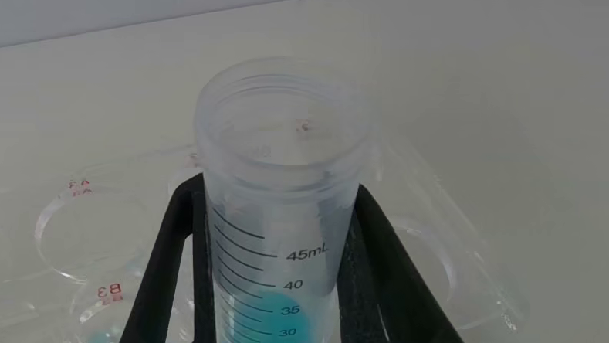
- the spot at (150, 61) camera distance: 12.0 inches
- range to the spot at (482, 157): 11.7 inches
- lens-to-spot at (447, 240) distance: 10.0 inches
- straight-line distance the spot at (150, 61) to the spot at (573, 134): 10.2 inches
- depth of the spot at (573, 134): 12.8 inches
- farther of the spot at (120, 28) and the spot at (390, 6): the spot at (390, 6)
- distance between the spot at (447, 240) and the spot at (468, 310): 1.4 inches
